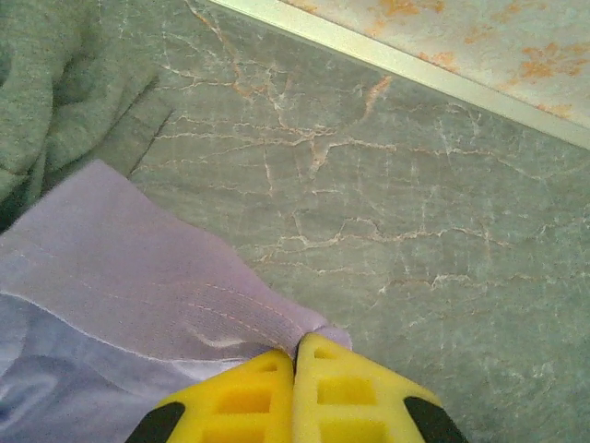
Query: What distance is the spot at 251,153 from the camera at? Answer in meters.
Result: 0.251 m
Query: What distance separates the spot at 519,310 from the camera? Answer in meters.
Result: 0.317 m
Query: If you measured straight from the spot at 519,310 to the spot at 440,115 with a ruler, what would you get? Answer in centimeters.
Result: 18.4 cm
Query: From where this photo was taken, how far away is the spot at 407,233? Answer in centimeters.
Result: 28.6 cm
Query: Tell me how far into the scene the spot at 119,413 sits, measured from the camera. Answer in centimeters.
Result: 17.7 cm
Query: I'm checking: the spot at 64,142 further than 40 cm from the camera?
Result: nope
